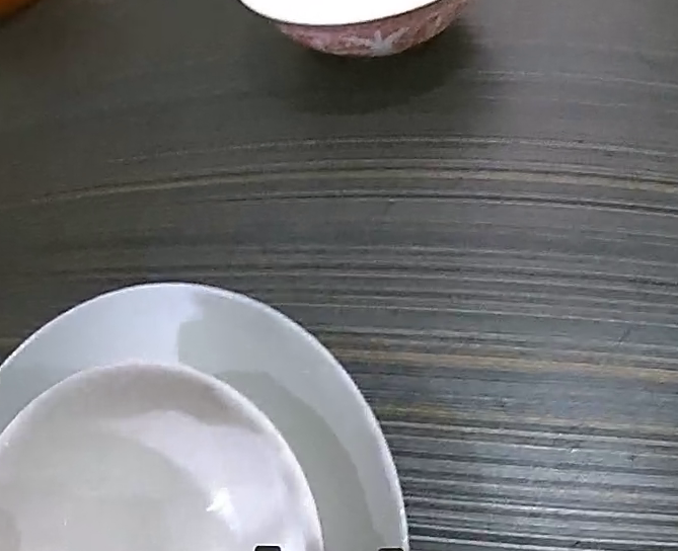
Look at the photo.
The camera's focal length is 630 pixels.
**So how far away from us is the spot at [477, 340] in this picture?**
8.2 inches

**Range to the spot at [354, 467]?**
5.4 inches

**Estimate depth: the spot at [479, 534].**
7.1 inches

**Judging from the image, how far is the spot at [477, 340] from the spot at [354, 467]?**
3.4 inches

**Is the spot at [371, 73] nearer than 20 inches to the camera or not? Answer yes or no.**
yes

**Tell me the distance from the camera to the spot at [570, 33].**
10.4 inches

